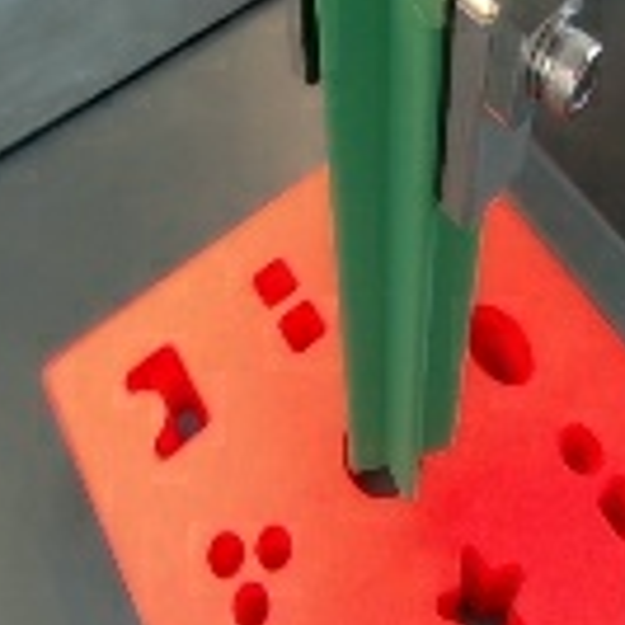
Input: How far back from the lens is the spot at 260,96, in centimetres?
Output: The depth is 50.2 centimetres.
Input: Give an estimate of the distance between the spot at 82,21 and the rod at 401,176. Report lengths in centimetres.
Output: They're about 41.7 centimetres apart.
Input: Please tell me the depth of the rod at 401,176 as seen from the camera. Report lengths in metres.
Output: I'd estimate 0.146 metres.
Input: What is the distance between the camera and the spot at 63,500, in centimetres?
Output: Its depth is about 38.7 centimetres.
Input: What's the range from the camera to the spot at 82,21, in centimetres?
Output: Approximately 50.2 centimetres.
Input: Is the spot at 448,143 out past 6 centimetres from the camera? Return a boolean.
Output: true
